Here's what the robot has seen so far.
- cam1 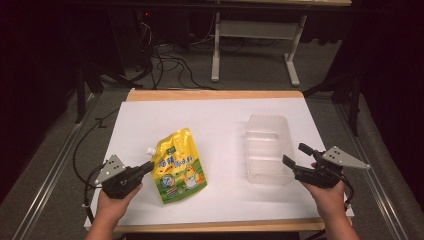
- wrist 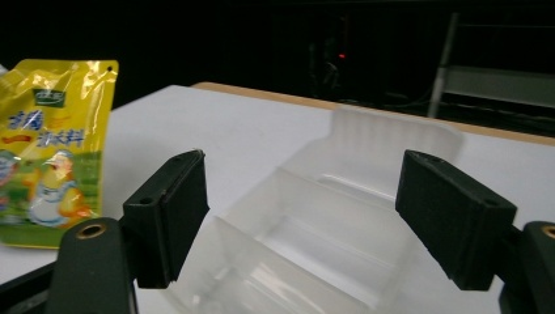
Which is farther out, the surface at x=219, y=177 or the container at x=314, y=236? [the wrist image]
I think the surface at x=219, y=177.

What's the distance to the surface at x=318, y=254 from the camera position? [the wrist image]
I'd say 0.253 m.

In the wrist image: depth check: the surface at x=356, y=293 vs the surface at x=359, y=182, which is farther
I'd go with the surface at x=359, y=182.

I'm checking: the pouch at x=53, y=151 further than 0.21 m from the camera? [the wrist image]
yes

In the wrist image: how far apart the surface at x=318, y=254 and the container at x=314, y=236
0.021 m

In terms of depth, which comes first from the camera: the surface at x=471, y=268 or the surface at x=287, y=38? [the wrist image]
It looks like the surface at x=471, y=268 is nearer.

